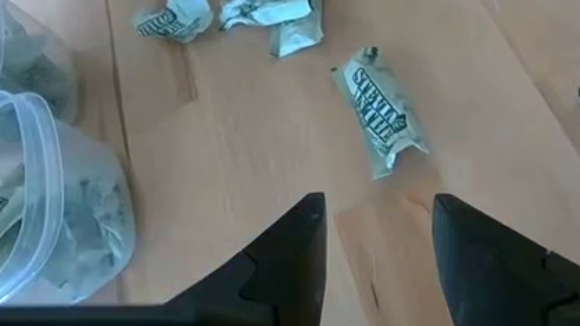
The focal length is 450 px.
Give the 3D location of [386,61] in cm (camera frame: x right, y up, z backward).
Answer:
(3.9, 4.1, -17.8)

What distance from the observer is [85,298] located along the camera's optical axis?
208 mm

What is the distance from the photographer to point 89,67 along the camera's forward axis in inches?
10.21

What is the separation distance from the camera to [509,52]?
0.16 m

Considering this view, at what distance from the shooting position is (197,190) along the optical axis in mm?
203

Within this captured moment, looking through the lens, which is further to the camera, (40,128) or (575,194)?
(40,128)

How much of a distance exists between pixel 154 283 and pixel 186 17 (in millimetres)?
120

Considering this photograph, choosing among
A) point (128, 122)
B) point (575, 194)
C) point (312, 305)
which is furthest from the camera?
point (128, 122)

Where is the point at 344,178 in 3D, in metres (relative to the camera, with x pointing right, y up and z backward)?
(0.021, -0.006, -0.173)

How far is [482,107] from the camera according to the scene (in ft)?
0.51

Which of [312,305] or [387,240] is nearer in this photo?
[312,305]

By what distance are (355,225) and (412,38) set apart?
7.8 cm

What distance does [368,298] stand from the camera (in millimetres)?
157

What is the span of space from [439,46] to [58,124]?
0.15 metres

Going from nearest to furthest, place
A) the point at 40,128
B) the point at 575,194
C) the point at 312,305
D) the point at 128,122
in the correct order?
1. the point at 312,305
2. the point at 575,194
3. the point at 40,128
4. the point at 128,122

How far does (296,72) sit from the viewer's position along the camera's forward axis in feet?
0.64

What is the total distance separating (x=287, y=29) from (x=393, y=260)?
0.11 metres

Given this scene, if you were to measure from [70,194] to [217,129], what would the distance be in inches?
2.50

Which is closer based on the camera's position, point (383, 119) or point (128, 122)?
point (383, 119)

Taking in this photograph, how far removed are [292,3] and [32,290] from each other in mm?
143

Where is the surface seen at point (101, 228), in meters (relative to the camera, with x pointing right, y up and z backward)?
(-0.077, -0.027, -0.197)

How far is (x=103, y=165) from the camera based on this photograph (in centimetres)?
20.8

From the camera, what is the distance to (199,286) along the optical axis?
2.62 inches
